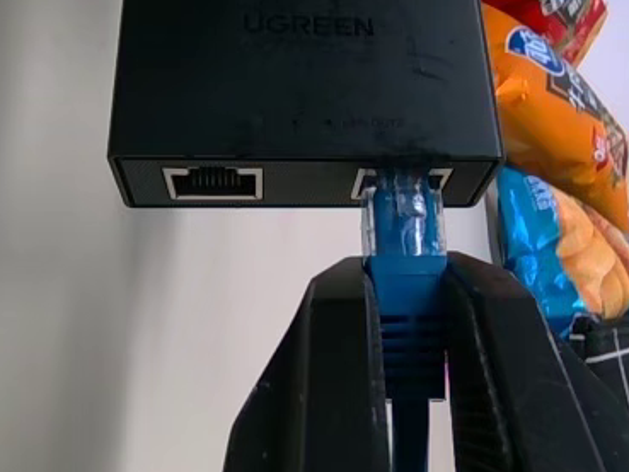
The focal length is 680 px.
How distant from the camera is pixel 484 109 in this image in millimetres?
113

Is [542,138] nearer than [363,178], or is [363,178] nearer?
[363,178]

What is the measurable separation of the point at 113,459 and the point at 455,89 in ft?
0.481

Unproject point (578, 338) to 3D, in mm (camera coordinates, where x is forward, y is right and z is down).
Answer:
(324, 129, 50)

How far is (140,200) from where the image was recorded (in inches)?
4.74

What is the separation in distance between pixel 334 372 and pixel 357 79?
61mm

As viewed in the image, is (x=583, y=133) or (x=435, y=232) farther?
(x=583, y=133)

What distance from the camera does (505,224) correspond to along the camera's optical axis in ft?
1.233

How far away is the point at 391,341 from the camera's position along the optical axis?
0.312ft

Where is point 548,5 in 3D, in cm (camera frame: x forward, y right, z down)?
(46.1, 16.4, -16.2)

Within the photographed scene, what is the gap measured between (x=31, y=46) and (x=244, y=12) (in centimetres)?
11.9

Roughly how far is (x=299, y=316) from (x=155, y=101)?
0.158ft

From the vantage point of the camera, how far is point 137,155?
0.106 meters

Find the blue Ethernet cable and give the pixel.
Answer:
(404, 254)

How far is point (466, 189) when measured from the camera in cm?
11.9

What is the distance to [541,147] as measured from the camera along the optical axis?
1.331 ft

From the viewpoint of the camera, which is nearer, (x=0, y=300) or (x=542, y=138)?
(x=0, y=300)

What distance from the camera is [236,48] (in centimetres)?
11.5
